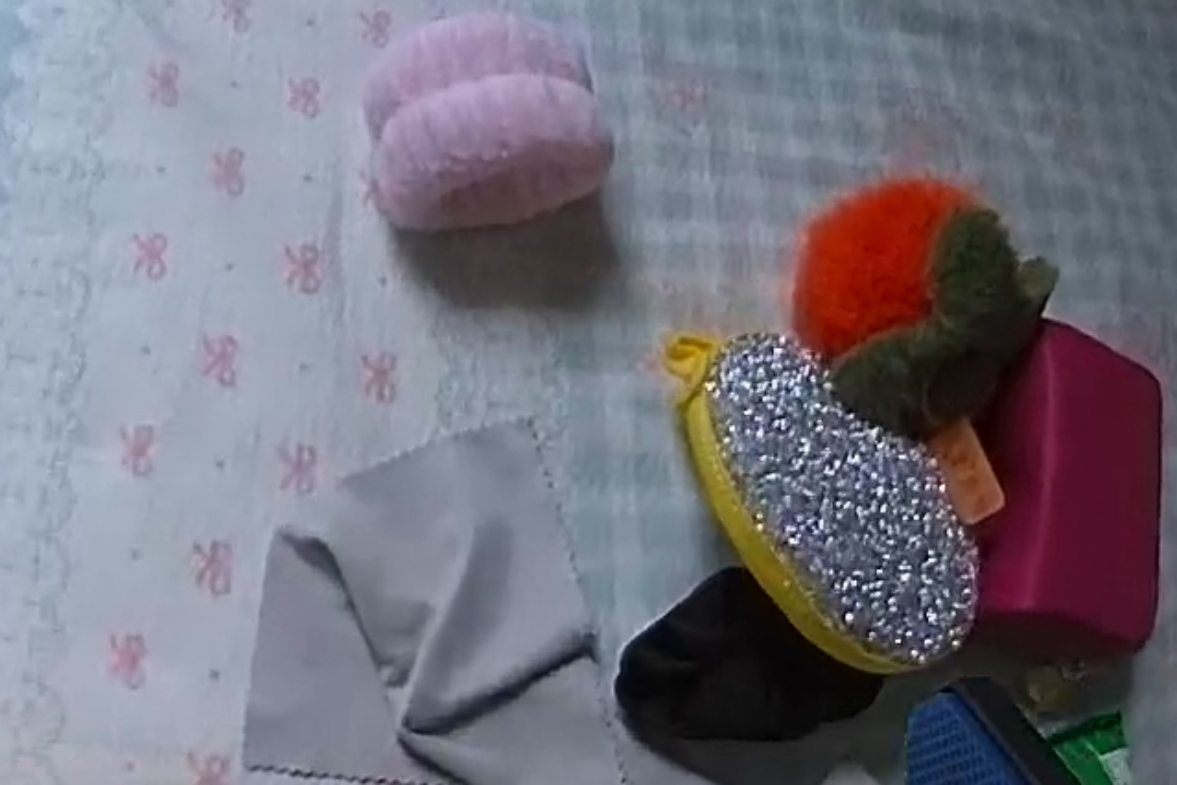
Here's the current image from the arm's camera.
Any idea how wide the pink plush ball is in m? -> 0.065 meters.
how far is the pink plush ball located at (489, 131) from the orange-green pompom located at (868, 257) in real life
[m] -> 0.117 meters.
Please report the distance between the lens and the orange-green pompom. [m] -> 0.316 meters.
